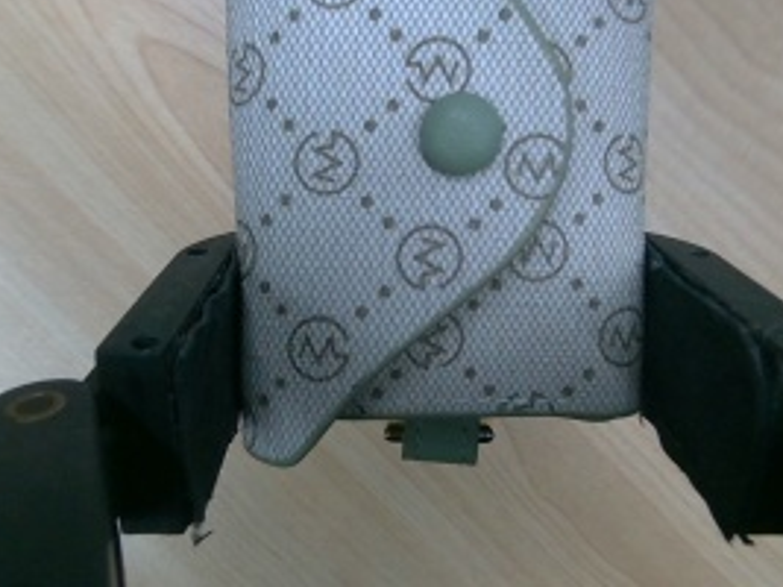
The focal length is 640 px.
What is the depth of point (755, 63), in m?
0.20
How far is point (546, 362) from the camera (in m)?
0.09
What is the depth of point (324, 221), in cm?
8.2
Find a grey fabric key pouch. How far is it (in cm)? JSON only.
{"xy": [441, 148], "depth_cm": 7.9}
